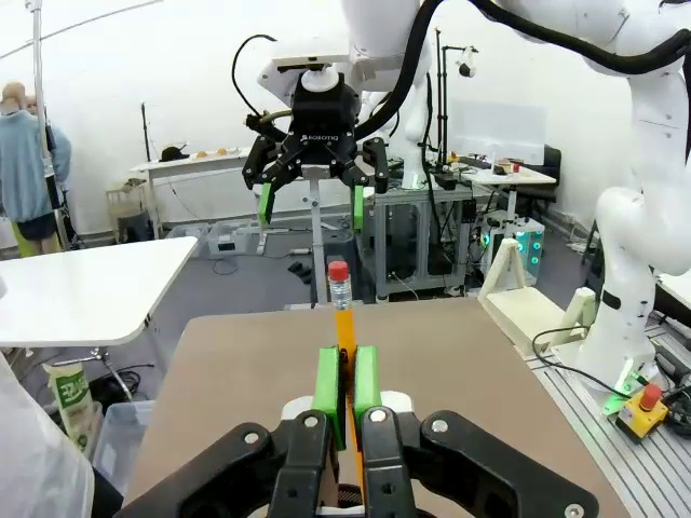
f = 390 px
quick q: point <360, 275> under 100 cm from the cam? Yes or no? No.
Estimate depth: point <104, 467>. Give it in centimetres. Depth: 123 cm.
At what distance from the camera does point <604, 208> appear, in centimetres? Depth: 63 cm.
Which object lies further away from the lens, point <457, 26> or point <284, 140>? It would be point <457, 26>.
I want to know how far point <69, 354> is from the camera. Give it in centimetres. 201 cm.
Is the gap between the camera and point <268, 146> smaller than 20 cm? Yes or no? No.
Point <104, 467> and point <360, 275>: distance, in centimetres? Best guess: 188 cm.
